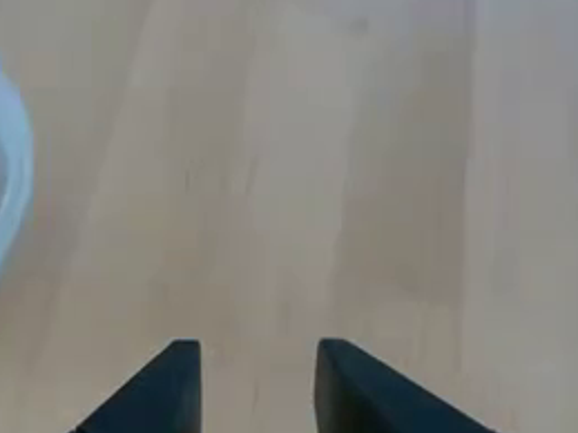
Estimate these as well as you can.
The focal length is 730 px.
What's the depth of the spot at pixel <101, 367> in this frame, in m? That's 0.234 m.
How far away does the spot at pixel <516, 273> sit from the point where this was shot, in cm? 28.8 cm or so.
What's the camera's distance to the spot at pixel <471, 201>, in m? That's 0.301 m.
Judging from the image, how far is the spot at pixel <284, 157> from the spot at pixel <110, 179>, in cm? About 7.0 cm.
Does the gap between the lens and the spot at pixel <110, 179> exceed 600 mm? No
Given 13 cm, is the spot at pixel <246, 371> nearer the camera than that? No
